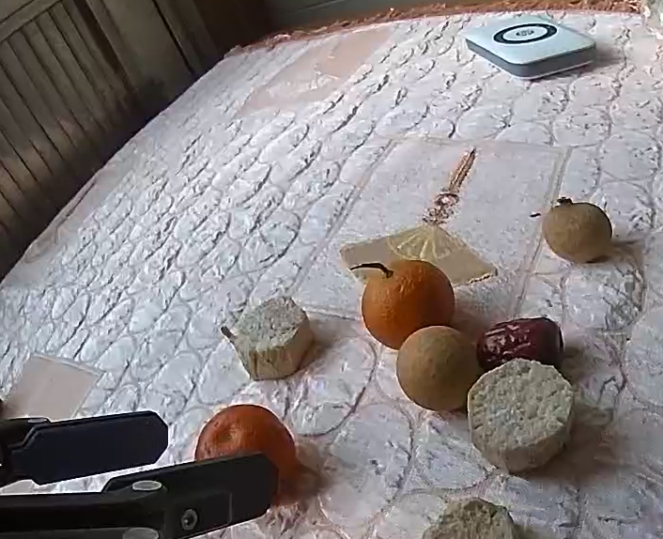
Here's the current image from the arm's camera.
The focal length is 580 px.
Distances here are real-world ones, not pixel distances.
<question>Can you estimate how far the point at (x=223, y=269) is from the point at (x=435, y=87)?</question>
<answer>around 18.5 cm</answer>
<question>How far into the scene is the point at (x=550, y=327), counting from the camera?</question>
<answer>around 17.1 cm</answer>
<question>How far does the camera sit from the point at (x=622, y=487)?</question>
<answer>around 13.7 cm</answer>
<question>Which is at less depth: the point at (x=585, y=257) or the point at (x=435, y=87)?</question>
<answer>the point at (x=585, y=257)</answer>
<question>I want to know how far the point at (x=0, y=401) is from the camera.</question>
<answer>around 32.3 cm</answer>
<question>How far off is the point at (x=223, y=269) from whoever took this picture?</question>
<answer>around 30.3 cm</answer>
